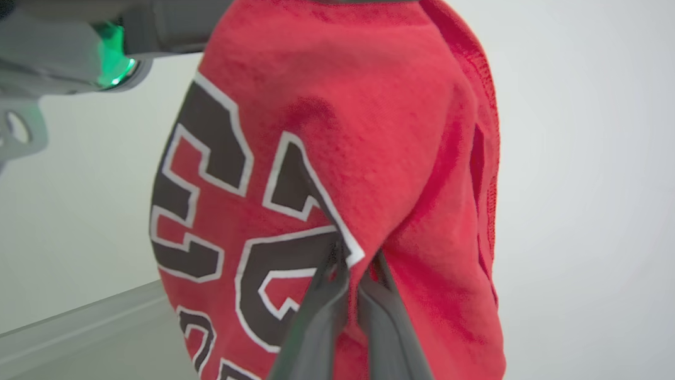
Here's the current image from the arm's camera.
Given the spot at pixel x=124, y=343 and the spot at pixel x=616, y=300, the farther one from the lens is the spot at pixel x=124, y=343.
The distance from the spot at pixel x=124, y=343 to the spot at pixel x=510, y=278 is 876 mm.
The spot at pixel x=573, y=362 is at a depth of 476 mm.
Along the camera's viewing axis, the spot at pixel x=510, y=278 is 537 mm out.
Seen from the camera, the spot at pixel x=105, y=376 lies at a depth of 655 mm.
The camera sees the spot at pixel x=619, y=230 at a depth of 424 mm.
